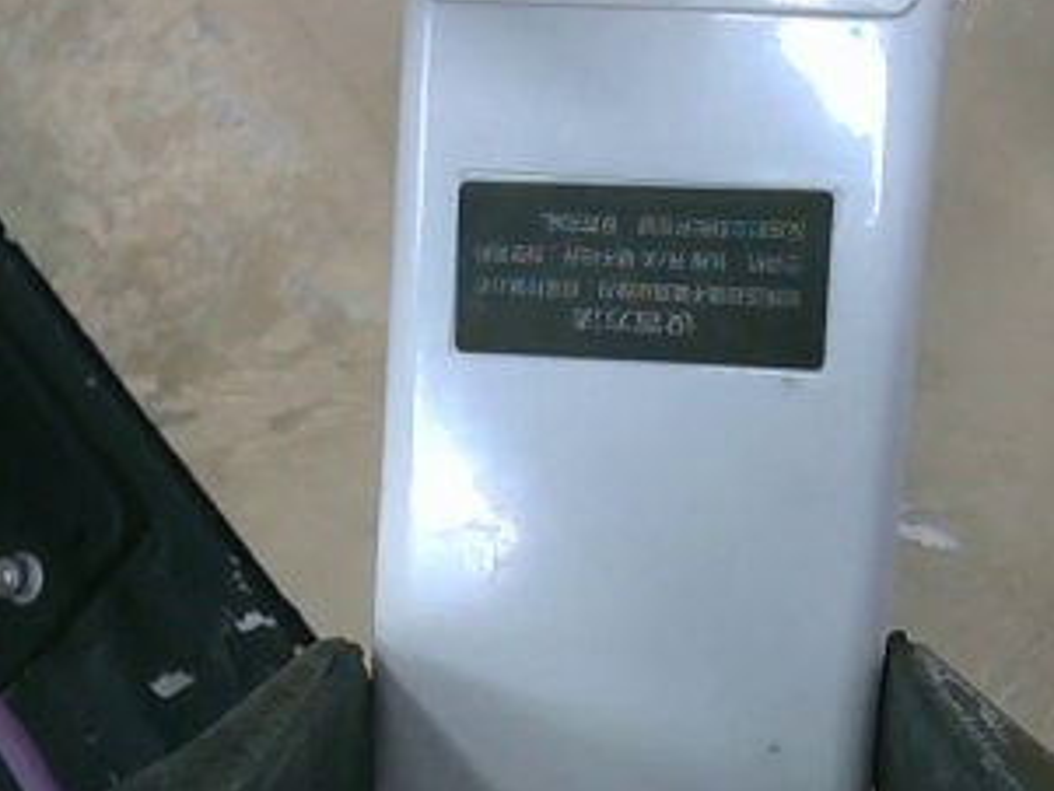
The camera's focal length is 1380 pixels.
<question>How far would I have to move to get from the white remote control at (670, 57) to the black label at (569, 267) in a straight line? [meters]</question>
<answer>~0.022 meters</answer>
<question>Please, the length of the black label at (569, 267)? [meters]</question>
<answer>About 0.036 meters.</answer>
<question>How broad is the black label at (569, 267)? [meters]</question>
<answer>I'd put it at 0.016 meters.</answer>
